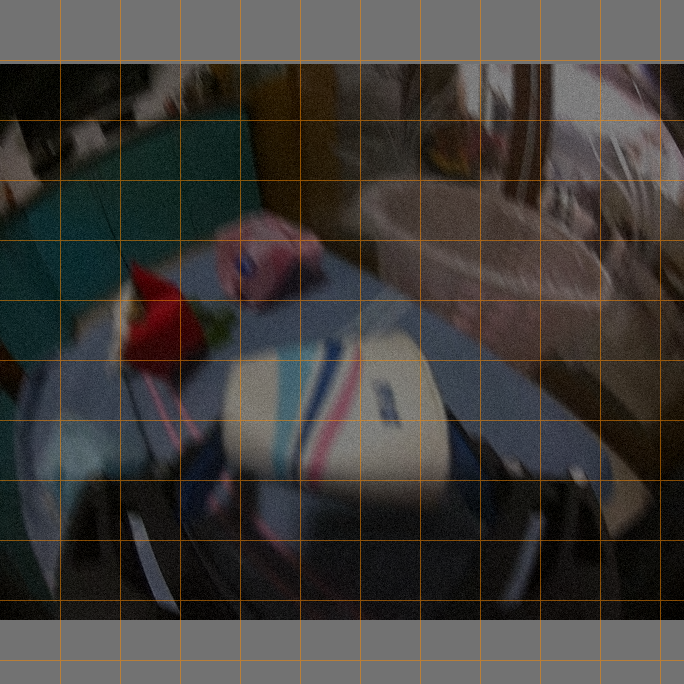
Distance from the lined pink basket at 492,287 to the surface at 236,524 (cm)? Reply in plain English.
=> The 3D distance between the surface at 236,524 and the lined pink basket at 492,287 comes to 18.4 cm.
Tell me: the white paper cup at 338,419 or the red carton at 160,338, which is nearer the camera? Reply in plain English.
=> Comparing the white paper cup at 338,419 with the red carton at 160,338, the nearer to the camera is the white paper cup.
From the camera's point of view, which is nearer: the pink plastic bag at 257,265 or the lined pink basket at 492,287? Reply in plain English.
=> Between the pink plastic bag at 257,265 and the lined pink basket at 492,287, the one closer to the camera is the lined pink basket.
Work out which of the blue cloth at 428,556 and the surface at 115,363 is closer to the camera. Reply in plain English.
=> Depth-wise, of the blue cloth at 428,556 and the surface at 115,363, the nearer is the blue cloth at 428,556.
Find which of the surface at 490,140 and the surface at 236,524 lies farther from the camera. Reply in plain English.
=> From the camera's viewpoint, the farther of the surface at 490,140 and the surface at 236,524 is the surface at 490,140.
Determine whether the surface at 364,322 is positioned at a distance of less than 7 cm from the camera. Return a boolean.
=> False
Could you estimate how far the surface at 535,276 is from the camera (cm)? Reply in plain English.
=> The distance from the camera to the surface at 535,276 is 27.6 cm.
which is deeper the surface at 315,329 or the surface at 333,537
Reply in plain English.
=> Seen from the camera, of the surface at 315,329 and the surface at 333,537 the further one is the surface at 315,329.
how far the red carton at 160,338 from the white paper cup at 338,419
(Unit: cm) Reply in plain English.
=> The distance of the red carton at 160,338 from the white paper cup at 338,419 is about 11.9 cm.
